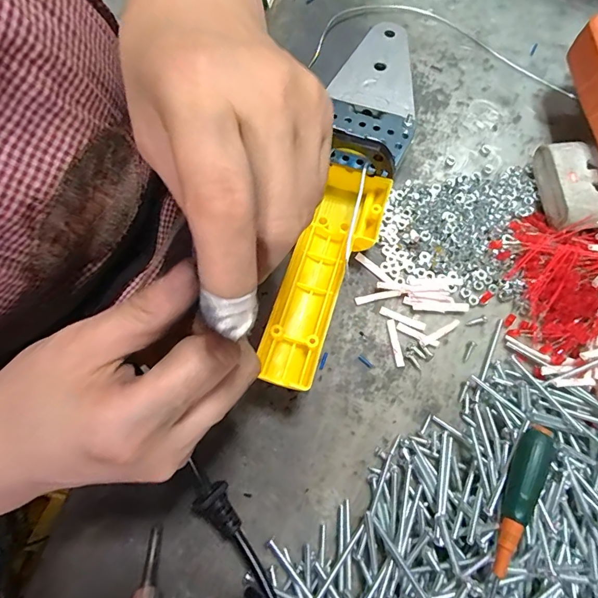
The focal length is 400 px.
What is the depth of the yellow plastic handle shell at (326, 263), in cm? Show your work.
Edges: (365, 168), (270, 384)
True span: about 14.7 cm
Span in pixels = sqrt((365 - 270)^2 + (384 - 168)^2) = 236 px
Distance from the camera = focal length * true span / span in pixels = 400 * 14.7 / 236 = 24.9 cm
